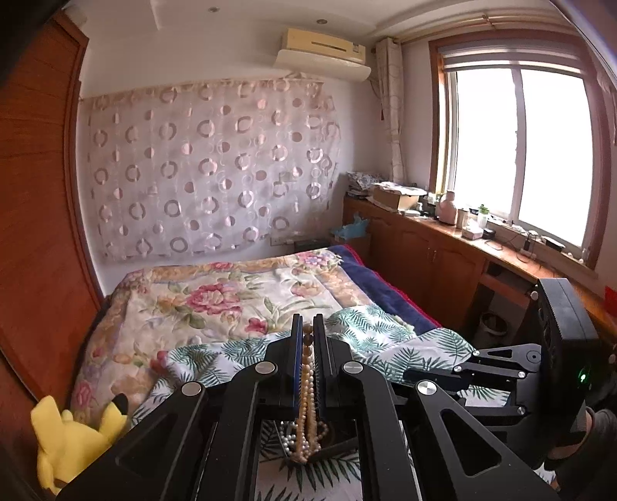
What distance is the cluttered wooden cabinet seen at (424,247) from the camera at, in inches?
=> 58.9 inches
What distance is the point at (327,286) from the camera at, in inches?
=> 47.2 inches
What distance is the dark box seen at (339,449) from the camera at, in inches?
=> 9.2 inches
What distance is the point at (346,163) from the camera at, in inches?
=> 84.7 inches
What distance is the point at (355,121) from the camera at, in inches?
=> 78.7 inches
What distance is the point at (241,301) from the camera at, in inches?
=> 41.6 inches
